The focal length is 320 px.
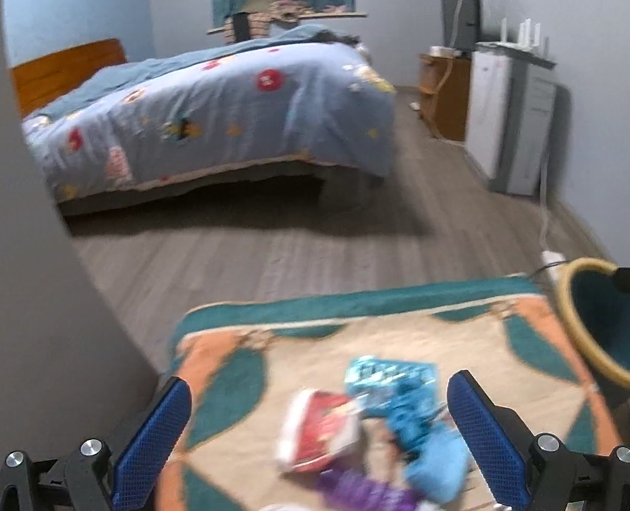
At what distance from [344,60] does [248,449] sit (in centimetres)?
94.1

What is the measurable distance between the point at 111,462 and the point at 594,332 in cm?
72.1

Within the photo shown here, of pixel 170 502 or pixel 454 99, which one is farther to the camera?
pixel 454 99

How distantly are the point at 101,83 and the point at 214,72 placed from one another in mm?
1207

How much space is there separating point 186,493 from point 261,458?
87mm

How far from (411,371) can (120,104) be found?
1.222m

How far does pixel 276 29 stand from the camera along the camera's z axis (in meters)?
2.675

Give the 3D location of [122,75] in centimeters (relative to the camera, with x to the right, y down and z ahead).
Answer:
(-110.8, -107.9, 139.0)

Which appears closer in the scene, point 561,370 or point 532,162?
point 561,370

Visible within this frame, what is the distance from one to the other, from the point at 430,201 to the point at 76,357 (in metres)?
1.106

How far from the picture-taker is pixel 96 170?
99.5 cm

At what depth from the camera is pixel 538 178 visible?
1.098 metres

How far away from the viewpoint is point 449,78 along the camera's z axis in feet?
4.630

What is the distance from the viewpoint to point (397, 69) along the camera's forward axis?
2.820 metres

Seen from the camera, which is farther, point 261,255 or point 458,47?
point 458,47

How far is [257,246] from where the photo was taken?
92.5 cm

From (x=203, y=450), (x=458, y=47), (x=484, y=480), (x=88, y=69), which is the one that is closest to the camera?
(x=484, y=480)

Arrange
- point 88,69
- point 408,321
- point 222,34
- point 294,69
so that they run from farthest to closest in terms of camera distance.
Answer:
point 222,34 > point 88,69 > point 294,69 > point 408,321

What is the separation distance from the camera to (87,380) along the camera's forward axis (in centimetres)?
32.2

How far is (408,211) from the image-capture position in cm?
102.9

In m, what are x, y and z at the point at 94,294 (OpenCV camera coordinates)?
(-0.300, 0.045, 0.357)

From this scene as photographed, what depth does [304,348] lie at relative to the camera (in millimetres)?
358

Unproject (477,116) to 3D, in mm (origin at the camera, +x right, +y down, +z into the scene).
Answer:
(703, -631, 1183)
